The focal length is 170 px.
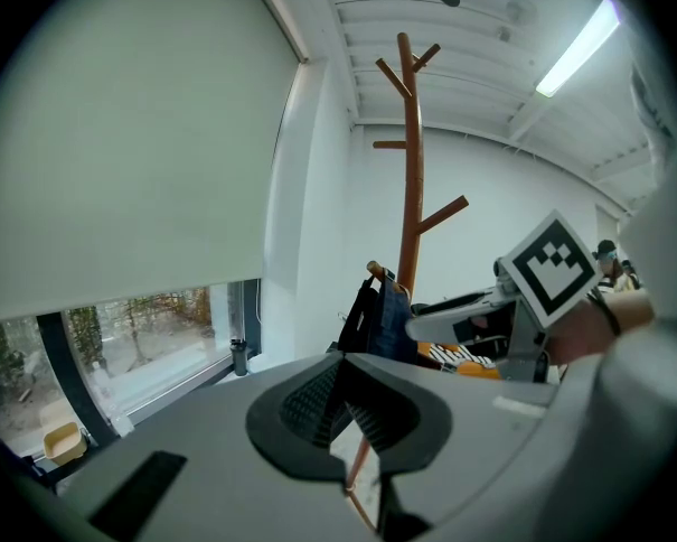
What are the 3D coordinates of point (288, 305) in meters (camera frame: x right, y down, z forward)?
(-0.284, 0.193, 0.921)

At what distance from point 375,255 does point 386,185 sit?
85.4 centimetres

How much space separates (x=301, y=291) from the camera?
37.89 inches

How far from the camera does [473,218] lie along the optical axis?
5.460ft

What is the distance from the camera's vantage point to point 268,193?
86.3 centimetres

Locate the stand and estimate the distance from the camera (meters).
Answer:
(412,175), 0.256 meters

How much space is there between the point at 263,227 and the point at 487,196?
8.091 ft

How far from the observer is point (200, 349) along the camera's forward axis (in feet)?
2.538

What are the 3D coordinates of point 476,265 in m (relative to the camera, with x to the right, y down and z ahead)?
(1.652, -0.058, 1.708)

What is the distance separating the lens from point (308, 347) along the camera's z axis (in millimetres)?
1127

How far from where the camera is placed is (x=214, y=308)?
2.977ft

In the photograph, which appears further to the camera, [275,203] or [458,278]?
[458,278]

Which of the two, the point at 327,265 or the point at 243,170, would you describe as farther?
the point at 327,265

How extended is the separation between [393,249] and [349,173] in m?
1.060

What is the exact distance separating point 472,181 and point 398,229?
115.6 cm

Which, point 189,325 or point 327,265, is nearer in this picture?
point 189,325

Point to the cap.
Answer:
[381, 315]

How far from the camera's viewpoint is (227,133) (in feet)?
1.686

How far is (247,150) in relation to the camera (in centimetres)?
65.2
